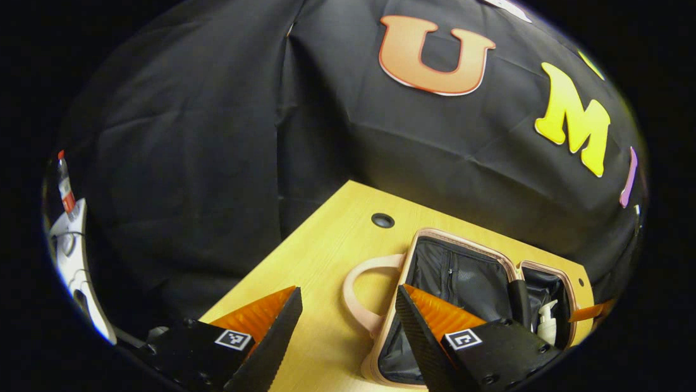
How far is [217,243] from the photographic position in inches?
20.39

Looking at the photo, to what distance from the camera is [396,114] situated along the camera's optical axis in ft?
1.45

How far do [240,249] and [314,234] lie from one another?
1.285 ft

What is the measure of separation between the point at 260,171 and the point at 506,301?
2.100 ft

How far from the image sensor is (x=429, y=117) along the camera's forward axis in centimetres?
41.6

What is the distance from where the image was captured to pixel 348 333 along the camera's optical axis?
187 mm

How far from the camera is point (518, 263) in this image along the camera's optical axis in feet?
1.11

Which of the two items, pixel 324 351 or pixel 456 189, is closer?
pixel 324 351

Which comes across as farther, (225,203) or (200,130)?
(225,203)

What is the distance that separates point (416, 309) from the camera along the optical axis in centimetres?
9.7

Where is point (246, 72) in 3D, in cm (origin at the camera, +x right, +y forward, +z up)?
(-26.0, 37.1, 36.3)

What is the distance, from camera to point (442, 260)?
28.4cm

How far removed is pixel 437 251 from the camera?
0.984ft

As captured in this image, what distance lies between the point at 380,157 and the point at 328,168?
162 millimetres

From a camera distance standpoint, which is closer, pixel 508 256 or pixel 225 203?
pixel 508 256

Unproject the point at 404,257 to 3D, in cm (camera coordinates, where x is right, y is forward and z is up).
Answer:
(8.8, 28.9, -10.8)

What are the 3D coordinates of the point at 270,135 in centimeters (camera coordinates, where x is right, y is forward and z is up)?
(-21.1, 49.3, 18.7)

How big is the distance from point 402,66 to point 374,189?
1.261ft

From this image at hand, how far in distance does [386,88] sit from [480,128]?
25.3 cm

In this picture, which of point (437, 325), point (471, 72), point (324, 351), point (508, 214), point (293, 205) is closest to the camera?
point (437, 325)

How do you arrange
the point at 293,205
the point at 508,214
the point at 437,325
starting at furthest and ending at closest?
the point at 293,205 → the point at 508,214 → the point at 437,325

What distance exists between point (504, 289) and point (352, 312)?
0.829 ft

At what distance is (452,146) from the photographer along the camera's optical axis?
0.42m
